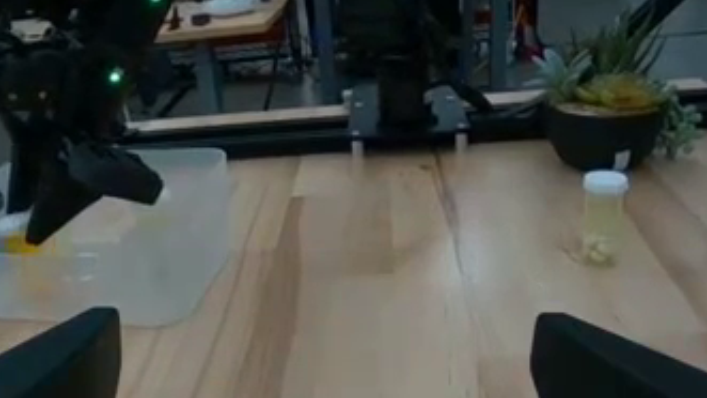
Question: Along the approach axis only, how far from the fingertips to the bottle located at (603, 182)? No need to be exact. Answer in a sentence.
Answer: For the fingertips to be even with the bottle located at (603, 182), the arm must advance 34 cm.

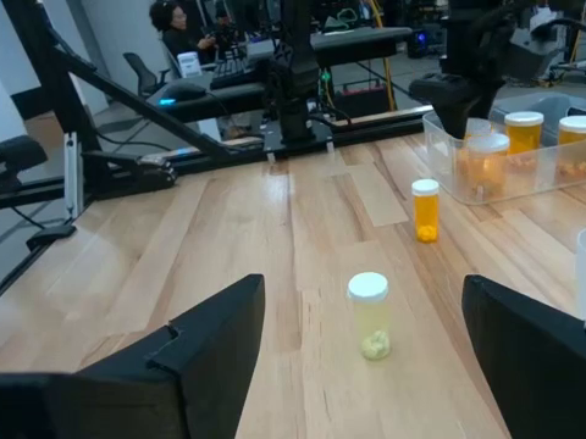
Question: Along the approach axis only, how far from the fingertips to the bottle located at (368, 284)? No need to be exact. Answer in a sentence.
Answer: For the fingertips to be even with the bottle located at (368, 284), the arm must advance 15 cm.

